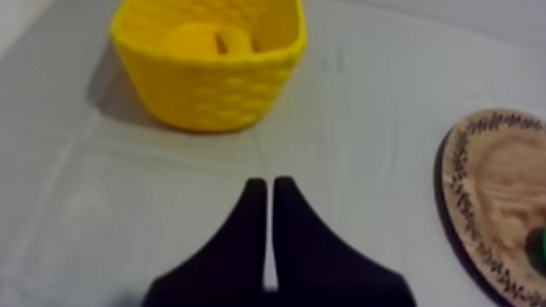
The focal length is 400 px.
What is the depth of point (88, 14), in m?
0.591
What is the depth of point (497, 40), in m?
0.698
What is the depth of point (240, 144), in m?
0.439
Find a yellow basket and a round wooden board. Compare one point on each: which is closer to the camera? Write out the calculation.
Yellow basket: at (208, 83), depth ~ 36.5 cm
Round wooden board: at (503, 196), depth ~ 41.0 cm
Comparison: 36.5 < 41.0
Answer: yellow basket
